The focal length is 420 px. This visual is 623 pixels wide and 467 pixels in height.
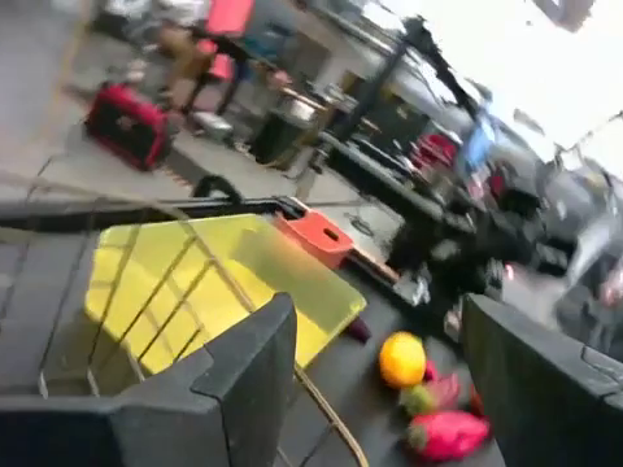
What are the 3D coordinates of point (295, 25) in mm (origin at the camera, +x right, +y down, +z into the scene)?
(-159, -2138, 4340)

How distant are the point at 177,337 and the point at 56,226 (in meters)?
0.177

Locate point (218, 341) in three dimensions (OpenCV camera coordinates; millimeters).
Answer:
(-17, 20, 78)

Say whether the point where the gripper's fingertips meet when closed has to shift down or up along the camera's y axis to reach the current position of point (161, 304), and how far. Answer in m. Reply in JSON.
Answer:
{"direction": "down", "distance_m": 0.039}

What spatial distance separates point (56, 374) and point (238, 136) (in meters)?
4.652

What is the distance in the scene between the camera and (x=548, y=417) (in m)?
0.066

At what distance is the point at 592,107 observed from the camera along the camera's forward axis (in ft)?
9.903

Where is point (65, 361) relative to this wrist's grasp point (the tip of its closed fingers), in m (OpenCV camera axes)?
(-0.189, 0.069, 0.195)

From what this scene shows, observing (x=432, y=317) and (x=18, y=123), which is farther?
(x=18, y=123)

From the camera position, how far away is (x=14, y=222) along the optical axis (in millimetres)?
383

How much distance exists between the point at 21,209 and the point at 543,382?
44.3 centimetres

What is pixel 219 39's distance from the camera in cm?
423.8

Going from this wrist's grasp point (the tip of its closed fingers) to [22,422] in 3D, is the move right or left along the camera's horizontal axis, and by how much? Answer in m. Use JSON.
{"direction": "left", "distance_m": 0.042}

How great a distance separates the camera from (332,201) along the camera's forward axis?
432.2 centimetres

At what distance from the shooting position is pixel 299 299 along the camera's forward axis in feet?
1.763

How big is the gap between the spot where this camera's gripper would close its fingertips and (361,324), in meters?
0.476

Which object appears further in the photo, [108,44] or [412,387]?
[108,44]

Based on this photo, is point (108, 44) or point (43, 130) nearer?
point (43, 130)

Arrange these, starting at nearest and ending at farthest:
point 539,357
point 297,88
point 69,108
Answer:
point 539,357, point 69,108, point 297,88

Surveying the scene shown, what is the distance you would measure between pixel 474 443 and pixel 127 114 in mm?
2952

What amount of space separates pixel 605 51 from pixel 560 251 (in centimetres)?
326.2

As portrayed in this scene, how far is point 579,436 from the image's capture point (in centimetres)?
5.9

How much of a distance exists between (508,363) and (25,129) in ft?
10.131

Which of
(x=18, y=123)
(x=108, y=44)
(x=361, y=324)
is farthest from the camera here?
(x=108, y=44)

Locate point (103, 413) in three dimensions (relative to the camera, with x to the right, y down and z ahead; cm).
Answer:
(-1.7, 1.5, 3.6)

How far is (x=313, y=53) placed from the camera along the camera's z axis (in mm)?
4544

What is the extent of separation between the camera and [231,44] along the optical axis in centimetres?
426.2
